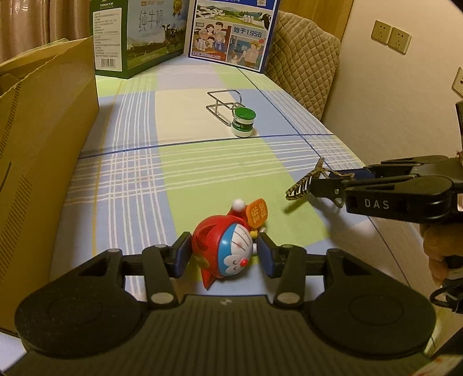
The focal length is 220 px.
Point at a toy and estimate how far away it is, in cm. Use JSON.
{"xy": [222, 244], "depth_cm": 13.0}
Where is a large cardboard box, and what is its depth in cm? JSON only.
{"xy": [49, 99], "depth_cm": 13.2}
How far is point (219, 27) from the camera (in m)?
0.470
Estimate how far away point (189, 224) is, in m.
0.190
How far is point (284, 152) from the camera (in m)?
0.292
